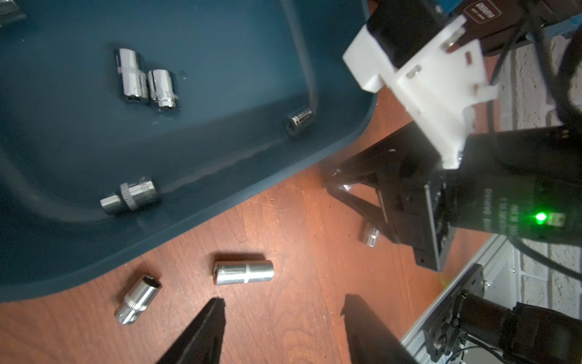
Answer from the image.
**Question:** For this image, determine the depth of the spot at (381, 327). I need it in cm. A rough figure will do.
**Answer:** 7 cm

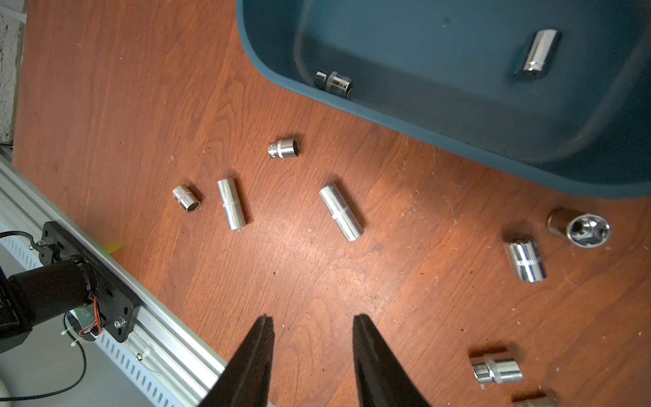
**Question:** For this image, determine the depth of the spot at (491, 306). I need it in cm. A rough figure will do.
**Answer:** 17 cm

